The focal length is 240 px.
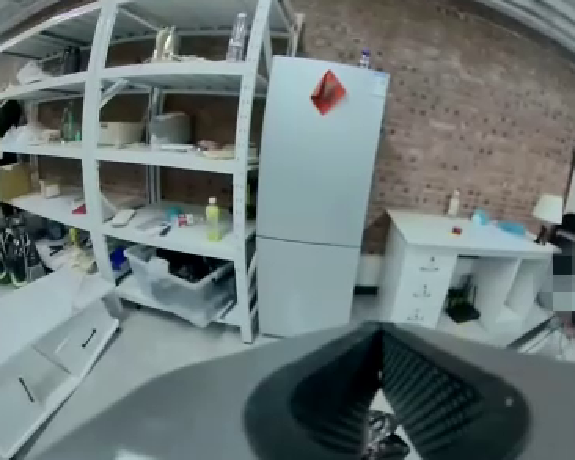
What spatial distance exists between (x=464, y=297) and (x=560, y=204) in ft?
3.876

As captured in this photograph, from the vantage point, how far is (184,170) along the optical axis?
194.4 centimetres

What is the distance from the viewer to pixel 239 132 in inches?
41.64

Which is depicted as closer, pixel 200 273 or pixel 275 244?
pixel 275 244

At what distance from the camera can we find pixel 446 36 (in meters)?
1.192

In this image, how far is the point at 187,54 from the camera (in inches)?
65.31

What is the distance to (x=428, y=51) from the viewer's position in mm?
1272

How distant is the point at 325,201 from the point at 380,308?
3.576 feet

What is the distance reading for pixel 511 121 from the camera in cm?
126.0

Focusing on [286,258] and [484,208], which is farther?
[484,208]

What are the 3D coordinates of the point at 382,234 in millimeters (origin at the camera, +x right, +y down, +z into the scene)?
(747, 46, 1806)

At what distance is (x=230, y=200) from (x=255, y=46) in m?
1.194

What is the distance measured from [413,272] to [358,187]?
2.059ft

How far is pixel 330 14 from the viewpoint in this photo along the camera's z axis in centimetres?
136.0

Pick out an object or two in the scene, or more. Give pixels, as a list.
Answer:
- black plastic bag (380, 437)

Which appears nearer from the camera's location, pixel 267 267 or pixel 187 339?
pixel 267 267

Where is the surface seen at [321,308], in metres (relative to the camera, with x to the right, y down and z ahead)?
(0.177, 0.458, 1.371)

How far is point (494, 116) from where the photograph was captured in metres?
1.293
